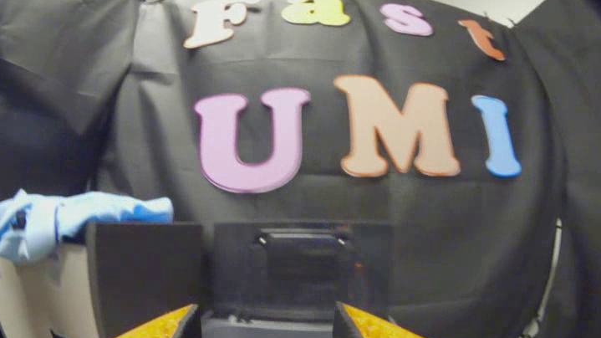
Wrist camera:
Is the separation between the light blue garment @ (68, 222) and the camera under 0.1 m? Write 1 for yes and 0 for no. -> 0
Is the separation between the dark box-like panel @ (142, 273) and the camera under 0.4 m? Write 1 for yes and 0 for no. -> 1
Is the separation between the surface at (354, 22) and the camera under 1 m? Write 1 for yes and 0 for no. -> 1
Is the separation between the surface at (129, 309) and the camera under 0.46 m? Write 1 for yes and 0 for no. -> 1
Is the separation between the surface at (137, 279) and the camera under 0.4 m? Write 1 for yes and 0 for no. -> 1
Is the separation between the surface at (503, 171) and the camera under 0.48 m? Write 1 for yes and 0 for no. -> 0
